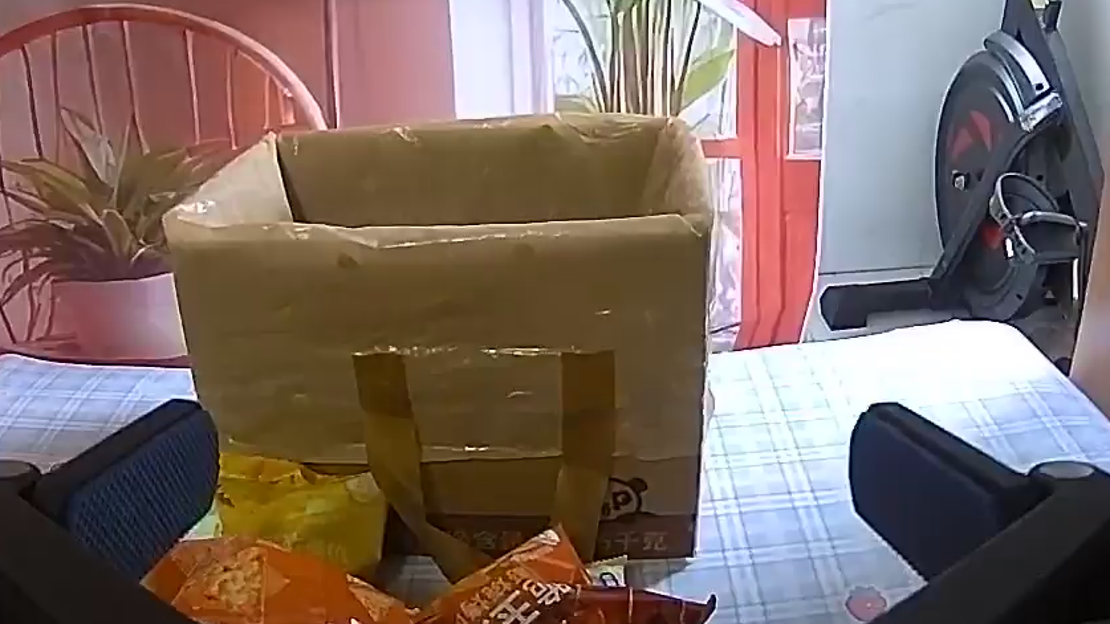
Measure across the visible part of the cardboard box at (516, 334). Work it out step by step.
Actual size ≈ 28.6 cm
Opposite edges: (184, 326), (704, 339)
Apparent size = √((704 - 184)² + (339 - 326)²) = 520 px
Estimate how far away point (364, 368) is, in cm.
52.3
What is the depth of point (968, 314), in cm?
171.1
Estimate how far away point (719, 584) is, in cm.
53.1
